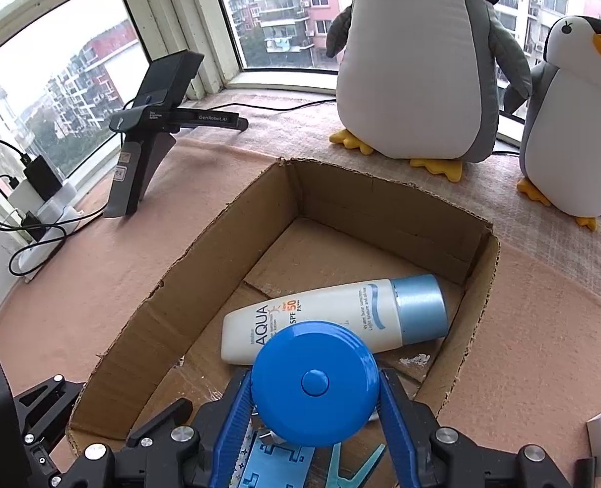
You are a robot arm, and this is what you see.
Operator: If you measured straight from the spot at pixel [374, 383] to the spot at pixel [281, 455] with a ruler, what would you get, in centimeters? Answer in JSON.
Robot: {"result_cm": 9}
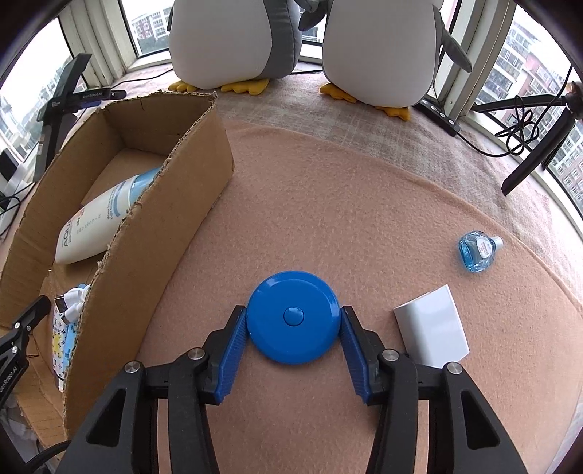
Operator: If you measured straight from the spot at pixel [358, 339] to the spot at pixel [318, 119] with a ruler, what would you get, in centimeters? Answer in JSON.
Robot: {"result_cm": 19}
